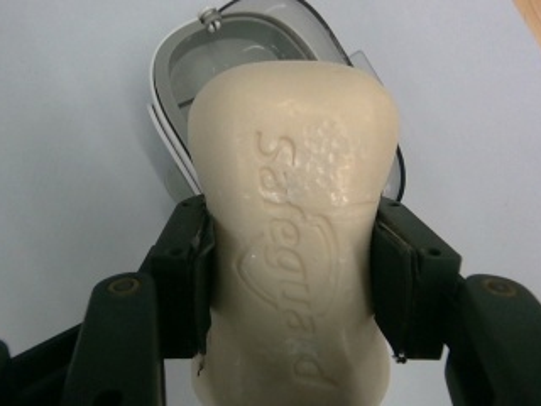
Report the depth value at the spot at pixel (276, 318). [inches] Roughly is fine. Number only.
3
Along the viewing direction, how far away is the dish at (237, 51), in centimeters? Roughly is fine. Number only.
19
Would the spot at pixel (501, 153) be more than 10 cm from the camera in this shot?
Yes.
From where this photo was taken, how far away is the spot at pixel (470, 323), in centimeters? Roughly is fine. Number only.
6
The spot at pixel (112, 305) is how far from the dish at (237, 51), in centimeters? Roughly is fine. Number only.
16
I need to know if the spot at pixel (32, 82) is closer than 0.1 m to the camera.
No.
